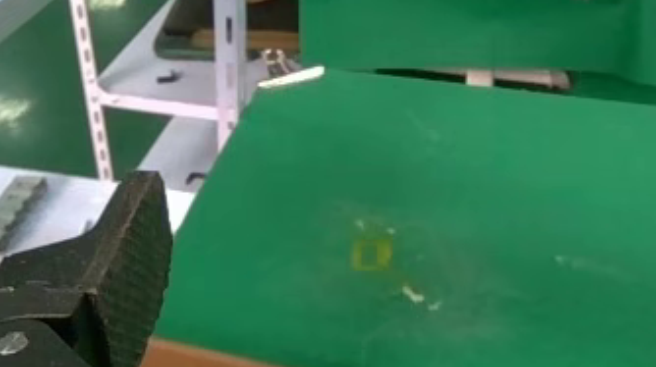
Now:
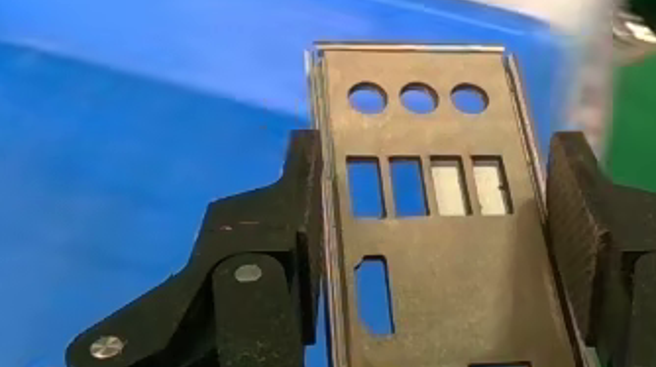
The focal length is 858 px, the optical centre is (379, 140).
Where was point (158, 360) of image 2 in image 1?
on the gripper
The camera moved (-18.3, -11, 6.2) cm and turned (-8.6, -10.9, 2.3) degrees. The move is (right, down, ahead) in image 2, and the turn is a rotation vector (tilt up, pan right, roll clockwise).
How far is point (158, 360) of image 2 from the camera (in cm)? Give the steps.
Match in image 1: it moves with the camera, so can't triangulate
Estimated depth ≈ 10.8 cm
